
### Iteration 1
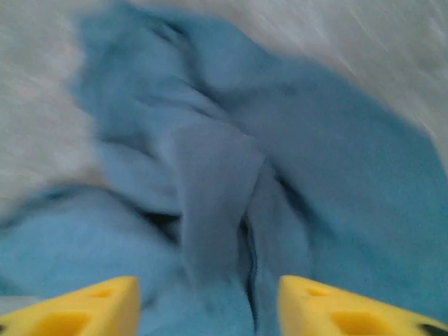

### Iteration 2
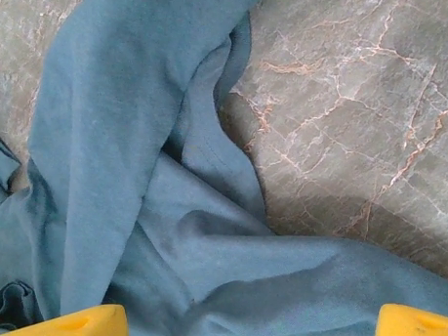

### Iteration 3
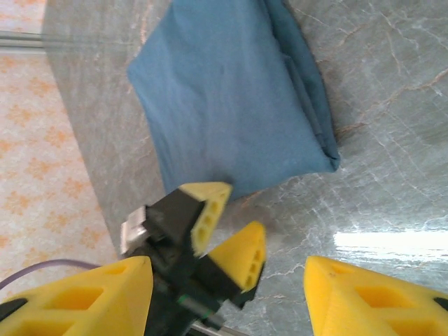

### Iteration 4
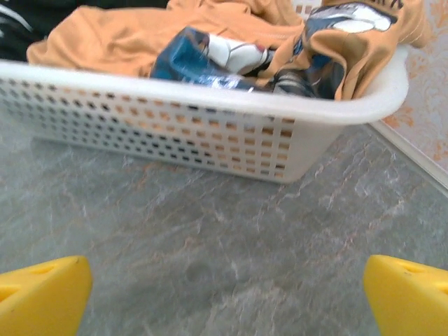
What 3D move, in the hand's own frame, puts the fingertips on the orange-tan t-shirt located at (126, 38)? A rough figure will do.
left 0.07 m; up 0.07 m; forward 0.15 m

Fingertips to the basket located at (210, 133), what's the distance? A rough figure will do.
0.10 m

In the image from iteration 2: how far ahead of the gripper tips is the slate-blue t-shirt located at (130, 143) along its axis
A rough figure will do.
0.11 m

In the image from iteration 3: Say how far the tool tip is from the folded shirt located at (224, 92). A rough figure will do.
0.19 m

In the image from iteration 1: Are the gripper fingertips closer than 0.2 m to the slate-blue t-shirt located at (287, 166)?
yes

